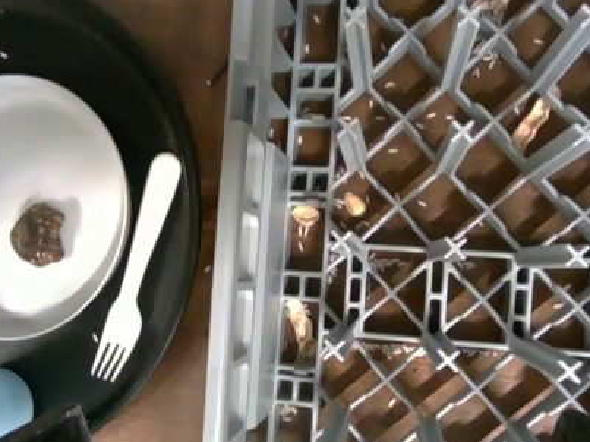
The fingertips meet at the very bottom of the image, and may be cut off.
how to center the jaws on the round black tray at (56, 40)? left or right, up or down, how much -> 194 millimeters left, then 74 millimeters up
What is the current distance between the fingertips and the brown food scrap at (35, 245)? -> 315 millimeters
How far are the fingers' ends from the white fork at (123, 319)? -> 269 millimeters
